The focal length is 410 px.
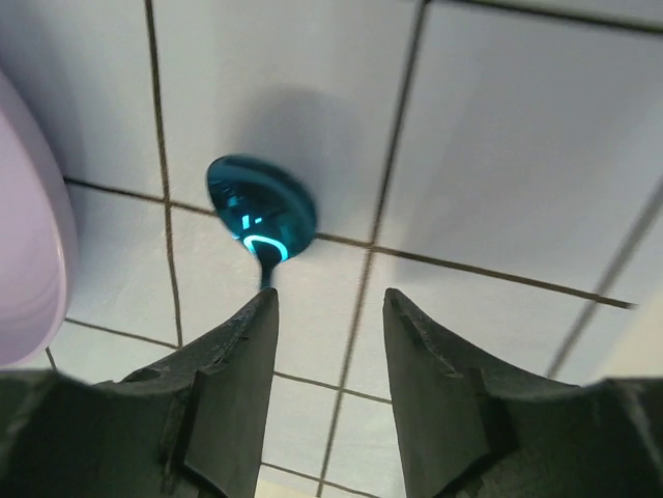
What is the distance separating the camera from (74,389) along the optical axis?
37mm

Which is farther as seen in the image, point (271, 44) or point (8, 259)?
point (8, 259)

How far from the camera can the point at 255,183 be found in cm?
12.9

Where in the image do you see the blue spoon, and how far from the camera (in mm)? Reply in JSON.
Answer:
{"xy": [262, 208], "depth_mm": 132}

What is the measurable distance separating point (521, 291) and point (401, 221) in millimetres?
52

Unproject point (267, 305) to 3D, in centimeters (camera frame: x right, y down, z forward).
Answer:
(-2.1, 1.7, 12.5)

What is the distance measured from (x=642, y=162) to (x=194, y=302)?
0.176m

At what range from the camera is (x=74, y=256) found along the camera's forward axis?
6.20 inches

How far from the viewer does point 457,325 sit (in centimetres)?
16.3

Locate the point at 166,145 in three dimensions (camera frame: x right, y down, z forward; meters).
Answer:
(-0.061, -0.038, 0.147)

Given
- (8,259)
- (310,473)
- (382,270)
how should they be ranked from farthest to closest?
(310,473)
(8,259)
(382,270)

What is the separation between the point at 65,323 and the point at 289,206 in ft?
0.517

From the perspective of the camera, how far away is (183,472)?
0.061 m

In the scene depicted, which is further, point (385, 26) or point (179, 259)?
point (179, 259)

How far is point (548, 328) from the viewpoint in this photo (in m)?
0.155

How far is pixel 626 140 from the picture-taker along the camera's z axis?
0.117m

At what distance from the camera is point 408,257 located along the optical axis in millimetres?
151

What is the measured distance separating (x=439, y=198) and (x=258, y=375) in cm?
8.1
